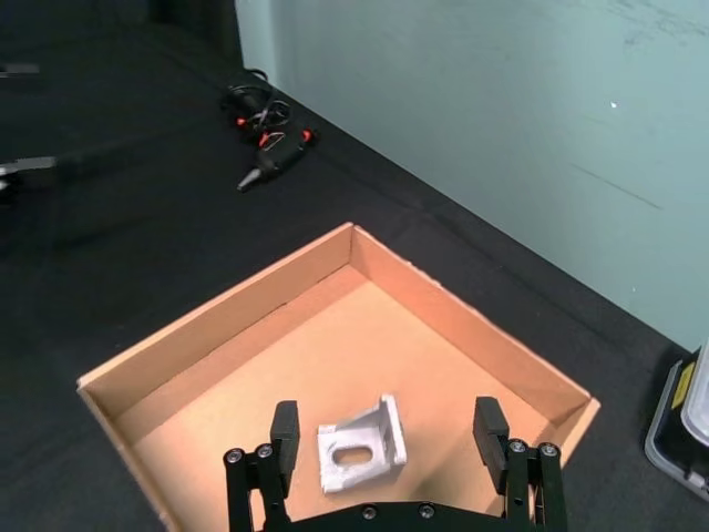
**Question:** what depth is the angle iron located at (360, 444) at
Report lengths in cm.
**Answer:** 24.4cm

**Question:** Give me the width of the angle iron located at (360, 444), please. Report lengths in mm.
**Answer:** 33mm

